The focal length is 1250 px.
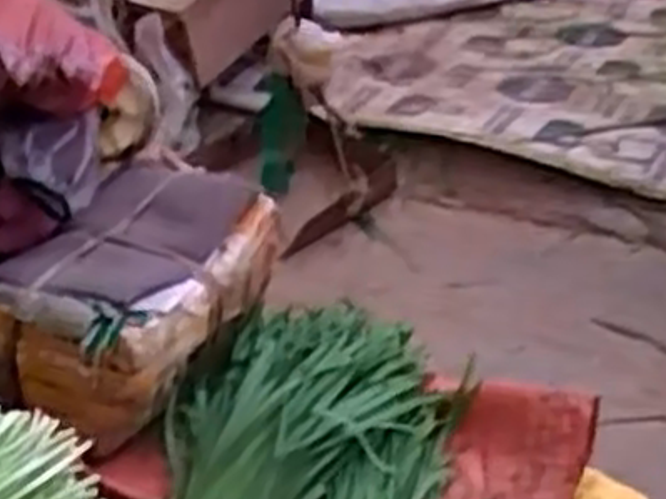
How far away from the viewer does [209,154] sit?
6.108 feet

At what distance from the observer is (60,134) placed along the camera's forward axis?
4.337 feet

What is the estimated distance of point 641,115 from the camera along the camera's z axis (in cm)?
219.7

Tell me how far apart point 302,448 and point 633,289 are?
69.6cm

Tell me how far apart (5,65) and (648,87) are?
144.5 centimetres

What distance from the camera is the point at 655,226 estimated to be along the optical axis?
187.3 cm

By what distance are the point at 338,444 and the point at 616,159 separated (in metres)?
0.948

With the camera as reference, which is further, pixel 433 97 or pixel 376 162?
pixel 433 97

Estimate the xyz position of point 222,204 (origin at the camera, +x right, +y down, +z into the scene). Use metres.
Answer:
(-0.128, -0.052, 1.447)

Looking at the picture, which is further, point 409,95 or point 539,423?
point 409,95

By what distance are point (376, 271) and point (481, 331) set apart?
0.612ft

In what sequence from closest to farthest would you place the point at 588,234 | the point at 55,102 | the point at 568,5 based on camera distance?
1. the point at 55,102
2. the point at 588,234
3. the point at 568,5

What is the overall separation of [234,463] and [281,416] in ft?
0.227

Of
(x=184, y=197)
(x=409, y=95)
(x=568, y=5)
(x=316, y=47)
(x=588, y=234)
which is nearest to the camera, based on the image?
(x=184, y=197)

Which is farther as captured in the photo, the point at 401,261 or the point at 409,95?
the point at 409,95

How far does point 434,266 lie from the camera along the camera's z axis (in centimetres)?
179.2

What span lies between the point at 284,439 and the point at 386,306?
1.559ft

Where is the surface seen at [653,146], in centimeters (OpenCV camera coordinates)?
(51.7, -16.7, 204.1)

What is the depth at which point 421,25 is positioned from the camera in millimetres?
2467

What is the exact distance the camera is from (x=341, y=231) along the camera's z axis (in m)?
1.866

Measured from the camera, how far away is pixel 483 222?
1927mm

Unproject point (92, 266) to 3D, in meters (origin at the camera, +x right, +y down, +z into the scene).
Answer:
(-0.271, 0.019, 1.404)

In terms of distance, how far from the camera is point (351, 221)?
1876 millimetres
